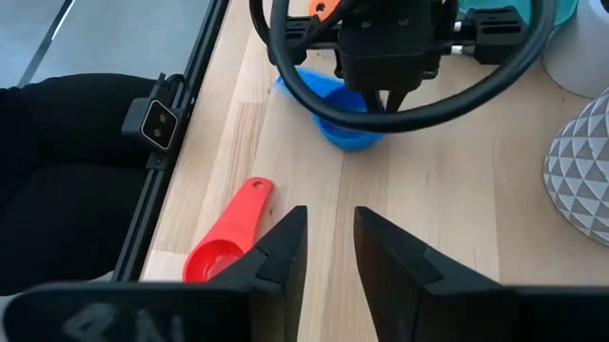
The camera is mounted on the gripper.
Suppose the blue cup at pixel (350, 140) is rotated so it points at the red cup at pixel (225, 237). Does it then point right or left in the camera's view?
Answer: left
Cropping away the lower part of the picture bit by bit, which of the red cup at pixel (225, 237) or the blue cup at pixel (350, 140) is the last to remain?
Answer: the blue cup
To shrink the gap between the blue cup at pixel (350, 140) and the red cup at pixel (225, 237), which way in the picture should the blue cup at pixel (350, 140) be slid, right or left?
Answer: left
